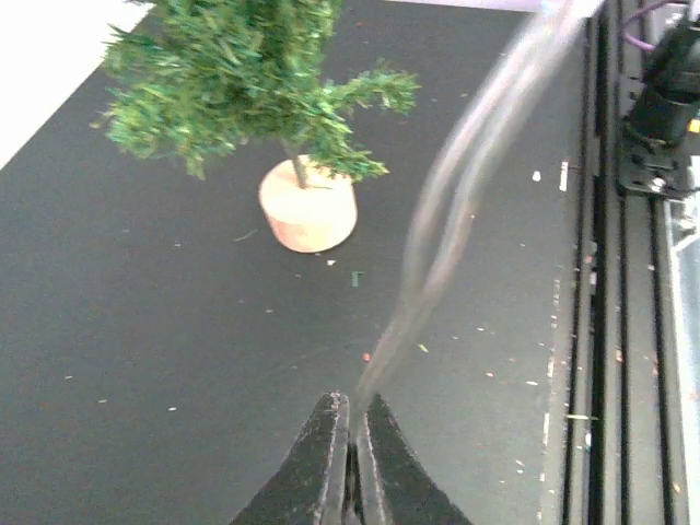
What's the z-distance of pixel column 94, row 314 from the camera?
43.8 cm
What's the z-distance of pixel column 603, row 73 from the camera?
56.5 cm
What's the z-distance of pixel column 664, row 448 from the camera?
33.5 cm
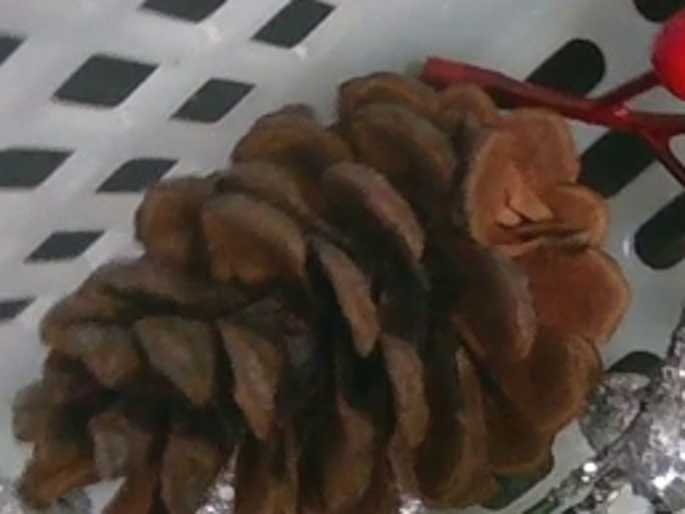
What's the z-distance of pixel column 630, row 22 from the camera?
9.8 cm
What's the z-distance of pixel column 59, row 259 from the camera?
10.4 cm
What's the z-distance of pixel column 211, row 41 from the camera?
8.5 cm
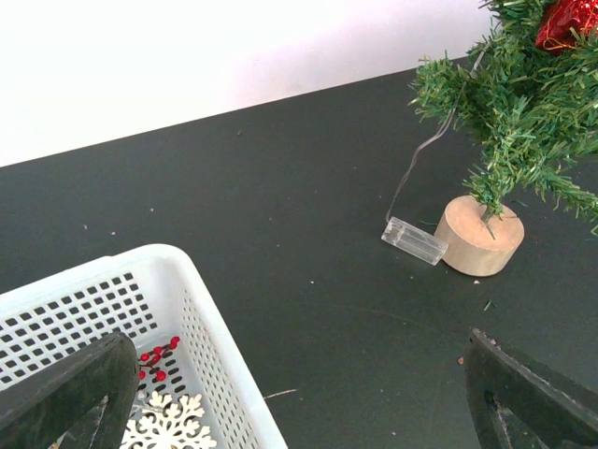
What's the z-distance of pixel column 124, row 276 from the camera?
33.4 cm
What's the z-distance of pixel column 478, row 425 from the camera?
8.6 cm
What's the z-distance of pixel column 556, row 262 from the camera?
47.3 cm
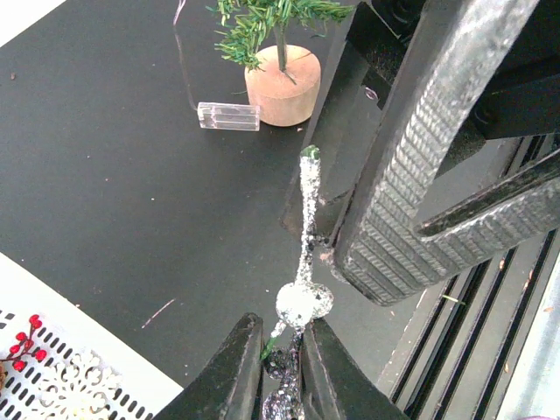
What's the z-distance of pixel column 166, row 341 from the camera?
34.1 cm
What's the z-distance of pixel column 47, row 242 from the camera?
39.0 cm
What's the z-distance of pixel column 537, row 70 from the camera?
9.5 cm
